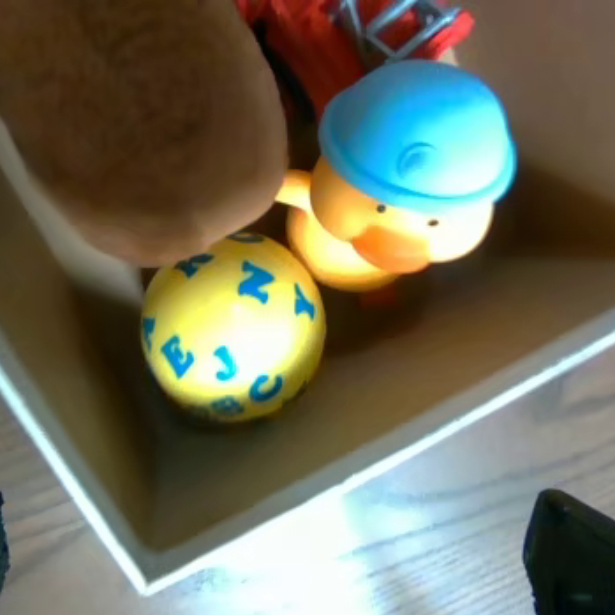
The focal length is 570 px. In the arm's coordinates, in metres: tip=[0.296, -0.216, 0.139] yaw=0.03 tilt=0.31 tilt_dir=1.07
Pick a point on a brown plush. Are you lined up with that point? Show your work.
Brown plush: pixel (125, 81)
Where the gripper would land: (210, 375)
Offset right in the picture ≈ -0.021 m
Offset up in the picture ≈ 0.079 m
Picture right, in the arm's axes = (cos(yaw), sin(yaw)) = (cos(0.03), sin(0.03)) = (1.000, 0.030)
Picture up, in the arm's axes = (-sin(yaw), cos(yaw)) = (-0.030, 1.000)
Move = offset right × picture right + offset up × picture up = -0.021 × (1.000, 0.030) + 0.079 × (-0.030, 1.000) = (-0.023, 0.078) m
Target = tip + move = (0.296, -0.216) + (-0.023, 0.078) = (0.273, -0.138) m
Length of the move = √((-0.023)² + 0.078²) = 0.081 m
Lined up (within 0.02 m)? 0.081 ≥ 0.02, so no
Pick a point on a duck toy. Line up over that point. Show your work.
Duck toy: pixel (407, 182)
Where the gripper would land: (210, 375)
Offset right in the picture ≈ 0.047 m
Offset up in the picture ≈ 0.058 m
Picture right, in the arm's axes = (cos(yaw), sin(yaw)) = (cos(0.03), sin(0.03)) = (1.000, 0.030)
Picture up, in the arm's axes = (-sin(yaw), cos(yaw)) = (-0.030, 1.000)
Move = offset right × picture right + offset up × picture up = 0.047 × (1.000, 0.030) + 0.058 × (-0.030, 1.000) = (0.045, 0.059) m
Target = tip + move = (0.296, -0.216) + (0.045, 0.059) = (0.341, -0.157) m
Length of the move = √(0.045² + 0.059²) = 0.074 m
Already lined up (within 0.02 m)? 0.074 ≥ 0.02, so no
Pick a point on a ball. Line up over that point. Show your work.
Ball: pixel (231, 318)
Where the gripper would land: (210, 375)
Offset right in the picture ≈ 0.007 m
Offset up in the picture ≈ 0.018 m
Picture right, in the arm's axes = (cos(yaw), sin(yaw)) = (cos(0.03), sin(0.03)) = (1.000, 0.030)
Picture up, in the arm's axes = (-sin(yaw), cos(yaw)) = (-0.030, 1.000)
Move = offset right × picture right + offset up × picture up = 0.007 × (1.000, 0.030) + 0.018 × (-0.030, 1.000) = (0.006, 0.018) m
Target = tip + move = (0.296, -0.216) + (0.006, 0.018) = (0.302, -0.198) m
Length of the move = √(0.006² + 0.018²) = 0.019 m
Already lined up (within 0.02 m)? 0.019 < 0.02, so yes
